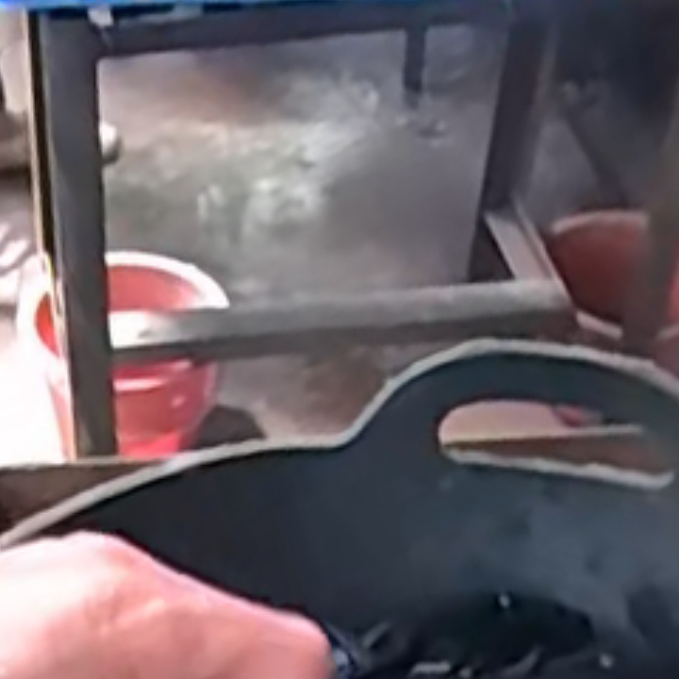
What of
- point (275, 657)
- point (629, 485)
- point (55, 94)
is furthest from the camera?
point (55, 94)

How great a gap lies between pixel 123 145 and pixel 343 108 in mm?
402

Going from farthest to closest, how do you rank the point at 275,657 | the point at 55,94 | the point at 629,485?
the point at 55,94 > the point at 629,485 > the point at 275,657

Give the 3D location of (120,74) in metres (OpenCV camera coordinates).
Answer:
(-0.326, -0.394, 2.404)

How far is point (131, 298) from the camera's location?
172.0 cm

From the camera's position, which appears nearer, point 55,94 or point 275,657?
point 275,657

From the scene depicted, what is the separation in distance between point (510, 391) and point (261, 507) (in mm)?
95

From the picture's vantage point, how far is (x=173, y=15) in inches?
47.60

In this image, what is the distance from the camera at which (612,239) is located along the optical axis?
195.2 cm

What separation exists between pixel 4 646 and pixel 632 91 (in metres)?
1.743

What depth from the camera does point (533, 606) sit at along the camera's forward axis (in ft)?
1.962

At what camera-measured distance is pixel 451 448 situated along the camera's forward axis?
56.6 cm

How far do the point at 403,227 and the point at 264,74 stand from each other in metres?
0.510

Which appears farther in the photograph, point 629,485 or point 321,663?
point 629,485

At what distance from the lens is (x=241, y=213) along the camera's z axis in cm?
229.0

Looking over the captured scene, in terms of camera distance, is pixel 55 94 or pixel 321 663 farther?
pixel 55 94

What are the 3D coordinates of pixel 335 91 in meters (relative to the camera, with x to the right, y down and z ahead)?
(-0.008, -0.390, 2.570)

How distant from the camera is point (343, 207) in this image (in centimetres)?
227.7

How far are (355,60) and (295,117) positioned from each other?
0.138 m

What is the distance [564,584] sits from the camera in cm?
59.3

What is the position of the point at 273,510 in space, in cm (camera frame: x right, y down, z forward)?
(-2.3, 6.0, 56.9)

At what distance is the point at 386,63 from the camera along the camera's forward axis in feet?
7.981

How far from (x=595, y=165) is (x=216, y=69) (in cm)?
64.7
